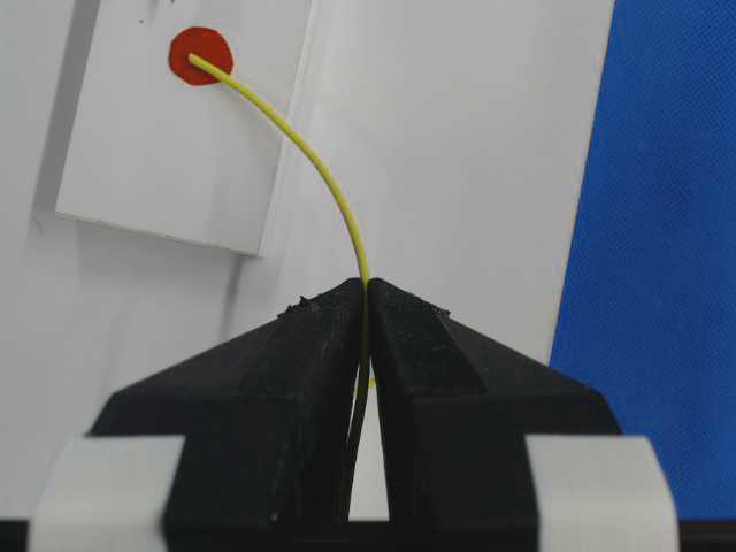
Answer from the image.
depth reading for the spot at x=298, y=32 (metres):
0.194
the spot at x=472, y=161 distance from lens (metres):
0.216
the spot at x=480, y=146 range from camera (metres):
0.216
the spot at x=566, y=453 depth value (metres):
0.068
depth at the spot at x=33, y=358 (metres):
0.206
